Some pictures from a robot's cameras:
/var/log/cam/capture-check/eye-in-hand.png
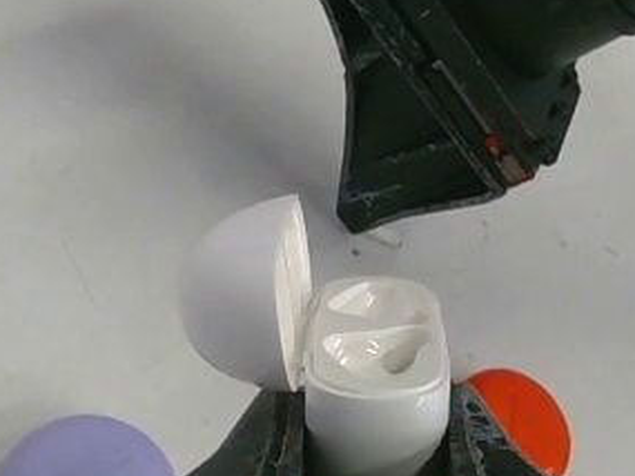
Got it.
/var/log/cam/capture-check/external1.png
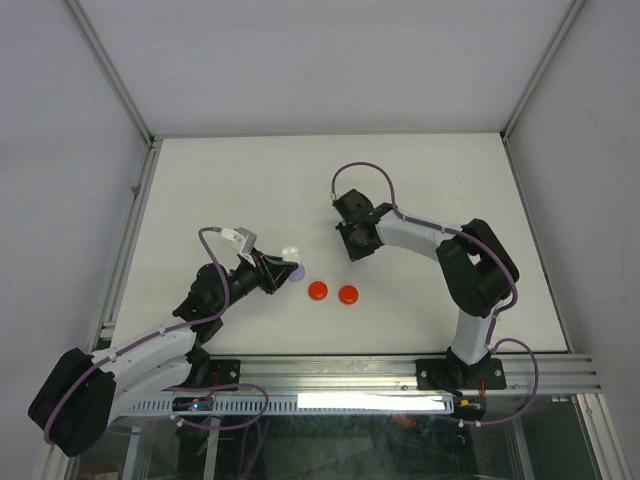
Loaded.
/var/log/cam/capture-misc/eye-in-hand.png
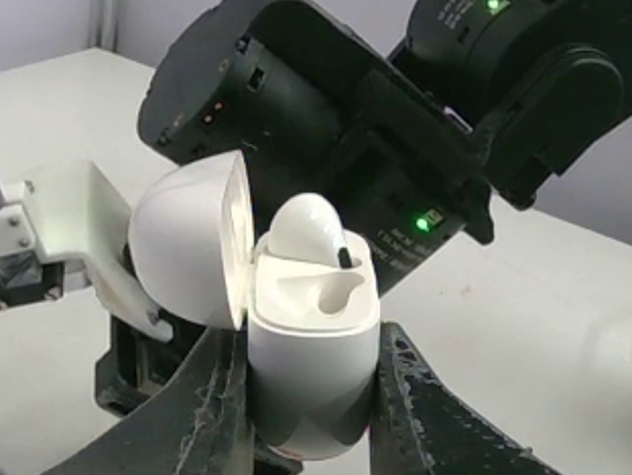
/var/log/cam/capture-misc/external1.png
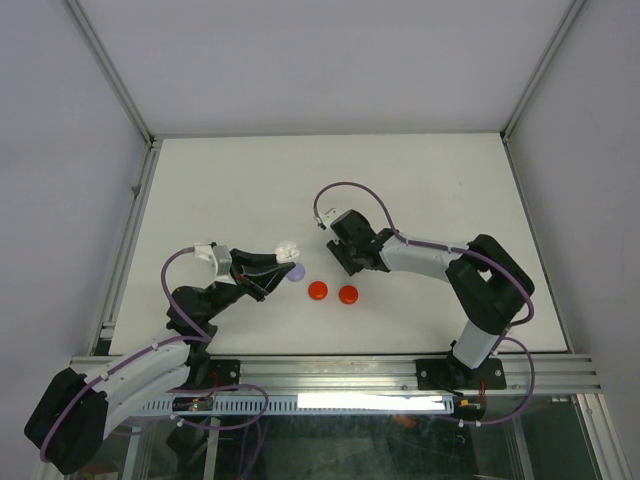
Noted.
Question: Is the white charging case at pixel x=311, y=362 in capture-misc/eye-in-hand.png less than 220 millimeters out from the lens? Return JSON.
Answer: {"result": true}

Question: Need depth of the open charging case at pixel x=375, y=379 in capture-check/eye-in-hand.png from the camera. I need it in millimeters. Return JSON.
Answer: {"result_mm": 116}

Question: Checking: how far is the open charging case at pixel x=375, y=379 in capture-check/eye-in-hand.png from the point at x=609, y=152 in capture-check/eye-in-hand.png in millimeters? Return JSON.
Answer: {"result_mm": 379}

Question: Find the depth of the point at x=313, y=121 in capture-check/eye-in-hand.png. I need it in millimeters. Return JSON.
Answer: {"result_mm": 378}

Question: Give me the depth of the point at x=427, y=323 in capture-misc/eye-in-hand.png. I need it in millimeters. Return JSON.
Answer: {"result_mm": 575}

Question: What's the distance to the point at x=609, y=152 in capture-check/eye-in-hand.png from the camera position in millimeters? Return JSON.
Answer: {"result_mm": 459}

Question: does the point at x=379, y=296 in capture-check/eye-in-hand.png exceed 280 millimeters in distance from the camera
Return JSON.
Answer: {"result": false}

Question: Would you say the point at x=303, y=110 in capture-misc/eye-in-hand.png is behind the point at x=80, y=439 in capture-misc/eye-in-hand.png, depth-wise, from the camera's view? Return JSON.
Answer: {"result": false}

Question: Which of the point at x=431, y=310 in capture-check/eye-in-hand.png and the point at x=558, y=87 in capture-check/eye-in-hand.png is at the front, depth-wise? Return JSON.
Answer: {"result": "point at x=431, y=310 in capture-check/eye-in-hand.png"}

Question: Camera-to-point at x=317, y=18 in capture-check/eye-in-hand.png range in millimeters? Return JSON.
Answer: {"result_mm": 419}

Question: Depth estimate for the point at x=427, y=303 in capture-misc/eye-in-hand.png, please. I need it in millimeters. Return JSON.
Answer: {"result_mm": 600}

